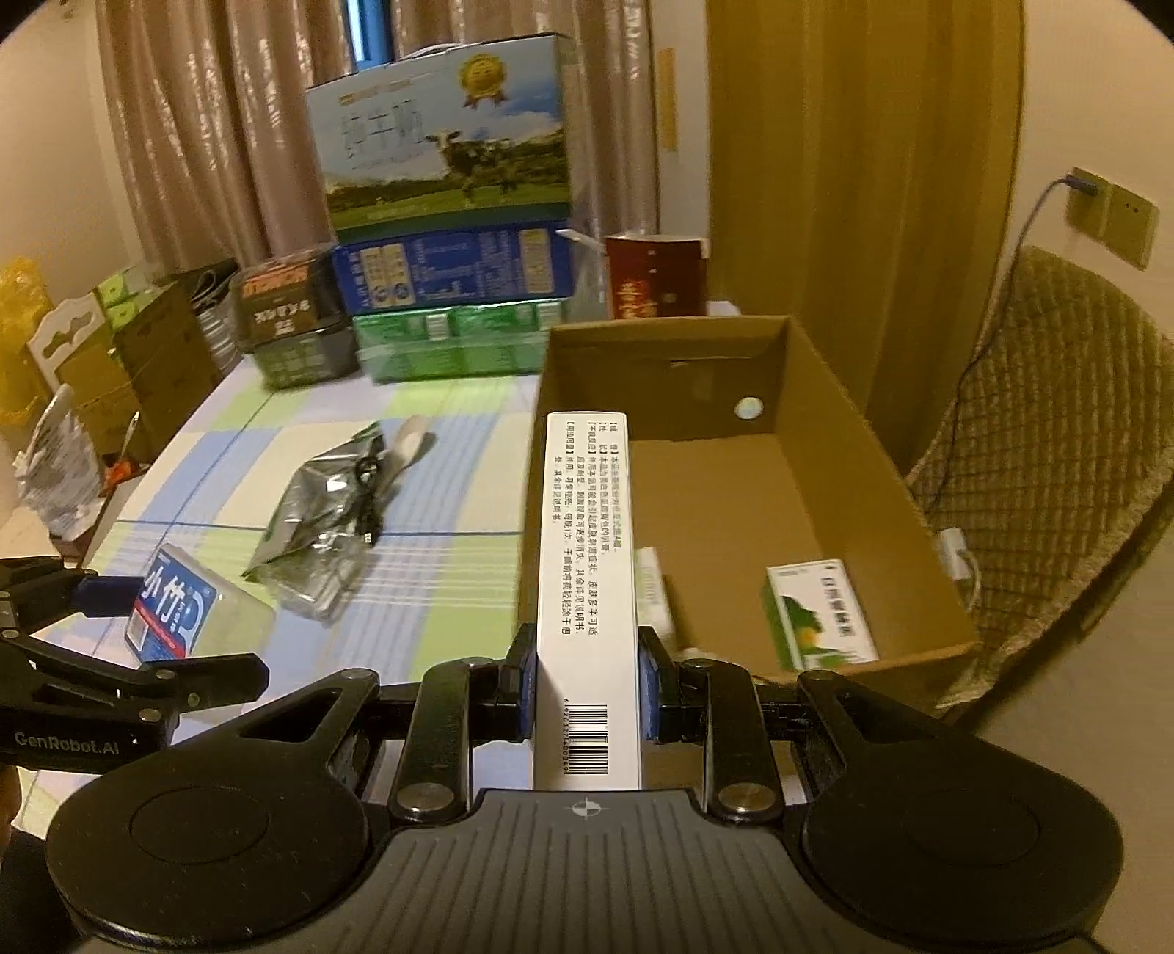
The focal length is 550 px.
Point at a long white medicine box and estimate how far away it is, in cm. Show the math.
Location: (586, 566)
Edges: (536, 602), (636, 600)
Span in the image = √((636 - 536)² + (602 - 600)²) = 100 px
True span ≈ 2.4 cm
Distance from the camera = focal length · true span / span in the image = 550 · 2.4 / 100 = 13.2 cm
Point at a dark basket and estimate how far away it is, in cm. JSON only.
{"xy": [290, 323], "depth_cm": 59.6}
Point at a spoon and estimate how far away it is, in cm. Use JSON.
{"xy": [411, 438], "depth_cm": 54.2}
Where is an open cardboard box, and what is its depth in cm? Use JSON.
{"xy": [865, 470], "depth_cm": 31.6}
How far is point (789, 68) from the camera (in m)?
0.500
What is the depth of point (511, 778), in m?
0.303
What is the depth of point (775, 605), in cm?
34.1
